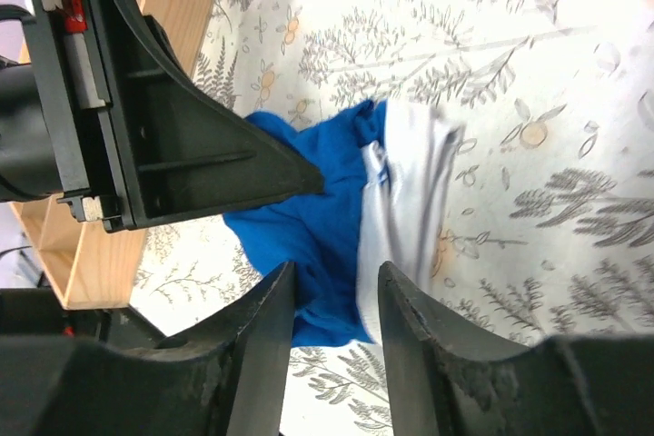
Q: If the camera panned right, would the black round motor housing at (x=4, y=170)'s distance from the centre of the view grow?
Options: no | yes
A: yes
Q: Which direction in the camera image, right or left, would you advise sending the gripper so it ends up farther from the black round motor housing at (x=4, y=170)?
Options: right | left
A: right
